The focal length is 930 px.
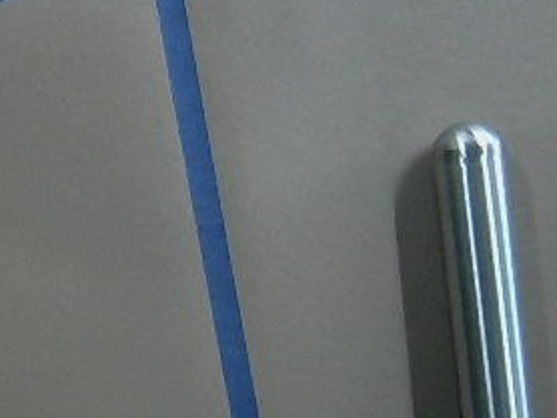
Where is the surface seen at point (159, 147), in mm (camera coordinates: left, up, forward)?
(42, 22, 326)

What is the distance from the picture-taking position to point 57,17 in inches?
12.57

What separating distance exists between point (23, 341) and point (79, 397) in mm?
28

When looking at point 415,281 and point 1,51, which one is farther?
point 415,281

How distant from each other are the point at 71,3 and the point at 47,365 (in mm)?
128

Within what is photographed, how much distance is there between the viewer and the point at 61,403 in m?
0.324

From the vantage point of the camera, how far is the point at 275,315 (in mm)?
334

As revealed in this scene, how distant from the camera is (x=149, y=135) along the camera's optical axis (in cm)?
32.5

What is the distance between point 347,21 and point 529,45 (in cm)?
6.5

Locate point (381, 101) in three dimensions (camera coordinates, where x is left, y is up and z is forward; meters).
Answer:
(-0.036, 0.038, 0.337)

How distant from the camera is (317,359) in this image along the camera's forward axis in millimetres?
337

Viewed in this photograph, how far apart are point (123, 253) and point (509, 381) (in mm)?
140

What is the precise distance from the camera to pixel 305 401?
0.336 meters

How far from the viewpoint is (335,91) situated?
0.334 meters

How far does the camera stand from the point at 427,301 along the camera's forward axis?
342 mm

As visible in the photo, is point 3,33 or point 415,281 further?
point 415,281

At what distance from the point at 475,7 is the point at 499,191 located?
0.216 feet

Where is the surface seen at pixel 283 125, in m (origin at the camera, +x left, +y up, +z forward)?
(-0.001, 0.030, 0.332)

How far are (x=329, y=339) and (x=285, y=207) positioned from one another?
5.0 cm

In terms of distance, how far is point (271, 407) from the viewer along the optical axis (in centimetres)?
33.5
